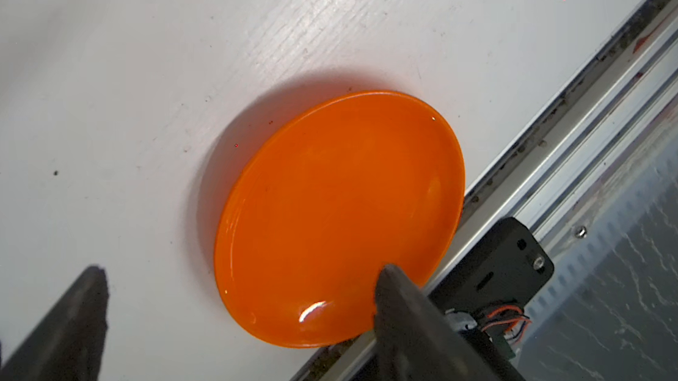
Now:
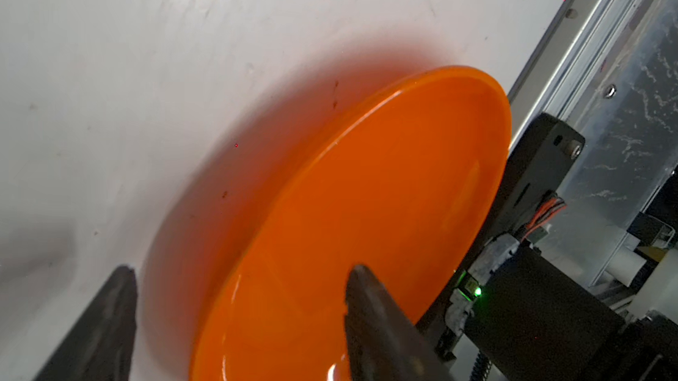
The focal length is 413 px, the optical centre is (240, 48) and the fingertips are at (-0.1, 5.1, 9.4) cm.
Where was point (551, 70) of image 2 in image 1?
[519, 183]
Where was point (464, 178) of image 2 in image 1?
[424, 193]
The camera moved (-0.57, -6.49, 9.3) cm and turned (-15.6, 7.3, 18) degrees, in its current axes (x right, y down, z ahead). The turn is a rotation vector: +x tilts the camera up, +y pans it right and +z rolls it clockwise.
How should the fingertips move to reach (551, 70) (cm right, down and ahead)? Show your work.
In image 1: (519, 183)
Lens distortion: small
With the camera's turn undone = (519, 183) rotated by (15.6, -7.3, -18) degrees = (452, -13)
Disparity in x = 452 − 551 = -99 px
Pixels from centre = 452 − 240 = 212 px
Depth = (focal length × move right − pixels from centre × move ahead) / disparity = (413 × (-0.57) − 212 × 9.3) / (-99) = (-235.41 − 1971.6) / (-99) = -2207.01 / (-99) = 22.3 cm
Right of the camera = (x − centre x) × depth / focal length = (551 − 240) × 22.3 / 413 = 16.8 cm
Down from the camera = (y − centre y) × depth / focal length = (70 − 48) × 22.3 / 413 = 1.2 cm
Offset = (right, down, depth) − fingertips = (16.8, 1.2, 22.3) − (-0.1, 5.1, 9.4) = (16.9, -3.9, 12.9) cm
Between the fingers? no
